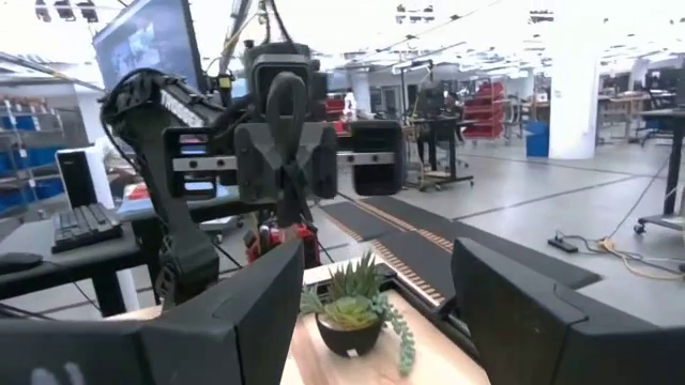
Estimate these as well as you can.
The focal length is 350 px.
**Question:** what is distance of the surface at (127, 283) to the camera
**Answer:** The camera sees the surface at (127, 283) at a depth of 1.72 m.

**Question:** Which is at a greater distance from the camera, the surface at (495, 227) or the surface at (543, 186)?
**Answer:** For the surface at (495, 227) versus the surface at (543, 186), the deeper object is the surface at (543, 186).

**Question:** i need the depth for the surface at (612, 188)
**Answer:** From the viewpoint of this photo, the surface at (612, 188) is 4.11 m away.

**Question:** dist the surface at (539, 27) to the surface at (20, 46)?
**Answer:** The surface at (20, 46) lies at a distance from the surface at (539, 27) of about 7.50 m.

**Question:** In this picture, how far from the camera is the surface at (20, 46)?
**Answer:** In this image, the depth of the surface at (20, 46) is roughly 4.30 m.

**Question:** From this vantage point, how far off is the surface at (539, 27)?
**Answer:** The range from the camera to the surface at (539, 27) is 5.73 m.

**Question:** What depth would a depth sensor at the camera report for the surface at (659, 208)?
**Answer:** The surface at (659, 208) lies at roughly 3.39 m from the camera.

